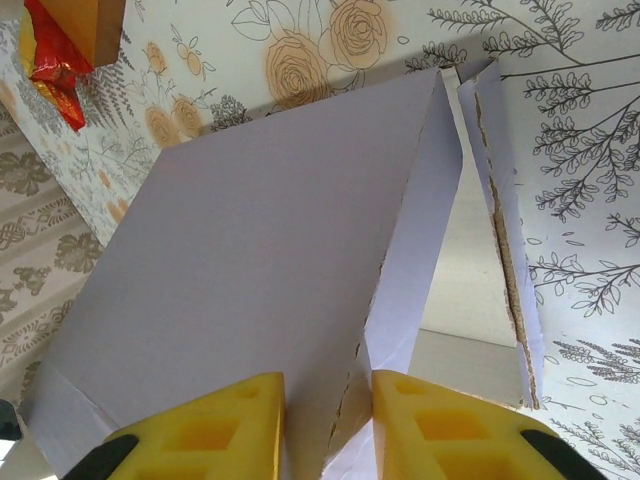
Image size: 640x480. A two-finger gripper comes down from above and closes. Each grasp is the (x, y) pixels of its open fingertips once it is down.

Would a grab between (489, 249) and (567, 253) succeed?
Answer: Yes

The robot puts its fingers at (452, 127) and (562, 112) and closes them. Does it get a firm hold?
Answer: No

